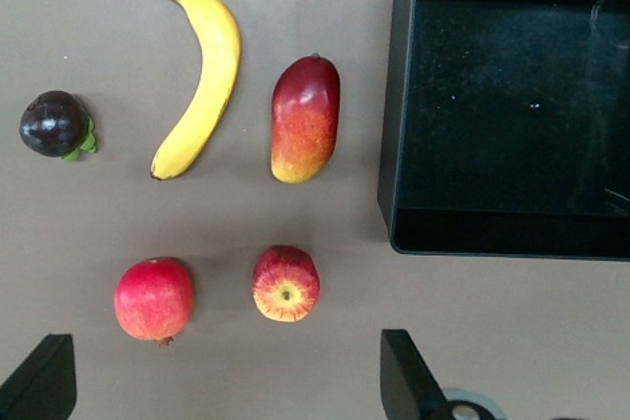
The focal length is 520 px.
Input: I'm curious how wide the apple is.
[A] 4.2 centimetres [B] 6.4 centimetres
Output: B
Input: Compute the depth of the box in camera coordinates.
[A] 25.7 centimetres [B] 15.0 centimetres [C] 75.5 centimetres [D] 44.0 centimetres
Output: D
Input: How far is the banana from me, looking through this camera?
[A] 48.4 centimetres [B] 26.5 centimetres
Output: A
